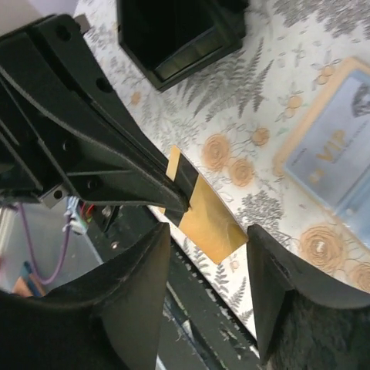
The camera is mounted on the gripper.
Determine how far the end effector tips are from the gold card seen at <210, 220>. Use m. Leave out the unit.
0.031
